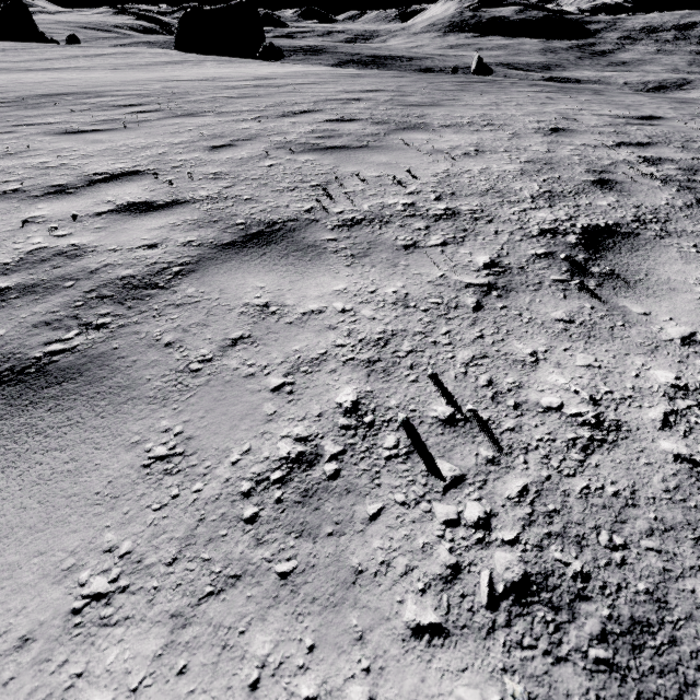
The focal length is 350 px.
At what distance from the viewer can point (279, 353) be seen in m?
1.48

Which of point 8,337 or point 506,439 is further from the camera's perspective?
point 8,337

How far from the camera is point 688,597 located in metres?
0.82

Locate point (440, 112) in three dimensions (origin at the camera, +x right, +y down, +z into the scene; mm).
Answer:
(1639, -4320, 6355)

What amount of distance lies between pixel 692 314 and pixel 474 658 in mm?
1843

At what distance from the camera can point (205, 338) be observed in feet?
5.12

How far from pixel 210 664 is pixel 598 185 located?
13.2 feet

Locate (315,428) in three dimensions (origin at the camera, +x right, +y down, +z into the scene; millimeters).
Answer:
(-117, 267, 1193)

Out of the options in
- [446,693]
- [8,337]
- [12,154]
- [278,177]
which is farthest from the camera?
[12,154]

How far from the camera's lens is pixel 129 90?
392 inches

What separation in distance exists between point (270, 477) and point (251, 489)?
6 cm

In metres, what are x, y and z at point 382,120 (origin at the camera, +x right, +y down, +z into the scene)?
(0.52, -3.70, 5.65)

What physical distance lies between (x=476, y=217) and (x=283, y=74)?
16084mm

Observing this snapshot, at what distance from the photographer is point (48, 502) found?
1.01m

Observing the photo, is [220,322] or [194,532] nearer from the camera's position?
[194,532]

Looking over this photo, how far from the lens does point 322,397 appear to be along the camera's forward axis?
1.29 meters

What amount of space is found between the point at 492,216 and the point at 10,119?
8.90m

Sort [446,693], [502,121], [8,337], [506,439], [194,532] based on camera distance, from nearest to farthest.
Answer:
1. [446,693]
2. [194,532]
3. [506,439]
4. [8,337]
5. [502,121]

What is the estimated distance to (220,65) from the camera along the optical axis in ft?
80.5

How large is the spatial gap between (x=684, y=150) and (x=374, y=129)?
3967 mm

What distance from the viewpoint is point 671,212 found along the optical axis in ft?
8.64

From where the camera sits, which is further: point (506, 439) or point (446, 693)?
point (506, 439)

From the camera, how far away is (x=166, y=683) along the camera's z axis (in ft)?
2.38
